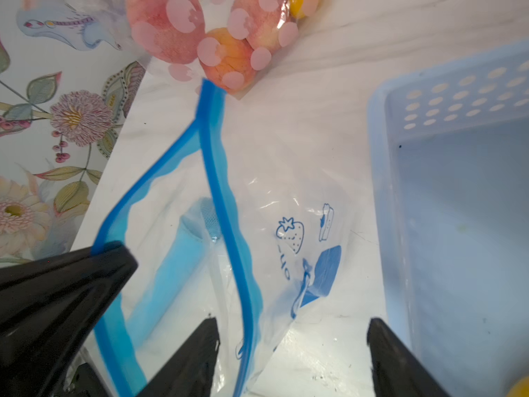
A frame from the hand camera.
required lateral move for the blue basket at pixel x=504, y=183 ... right
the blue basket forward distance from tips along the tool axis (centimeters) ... 10
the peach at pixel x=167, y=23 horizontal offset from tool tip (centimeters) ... 10 to the left
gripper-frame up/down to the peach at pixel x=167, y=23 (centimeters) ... 12 up
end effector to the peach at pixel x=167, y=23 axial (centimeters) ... 17
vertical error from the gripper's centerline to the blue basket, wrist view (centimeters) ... 2 up
